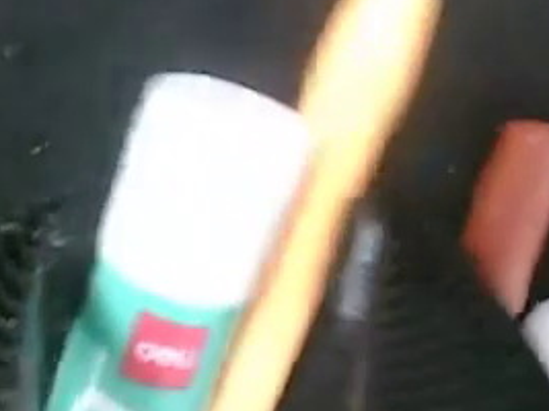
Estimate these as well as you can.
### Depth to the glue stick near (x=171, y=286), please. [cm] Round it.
11

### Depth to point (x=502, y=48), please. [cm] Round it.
12

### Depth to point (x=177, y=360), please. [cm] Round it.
12

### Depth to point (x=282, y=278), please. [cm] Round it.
12

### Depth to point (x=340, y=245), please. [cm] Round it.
12

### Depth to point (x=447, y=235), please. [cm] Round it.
12

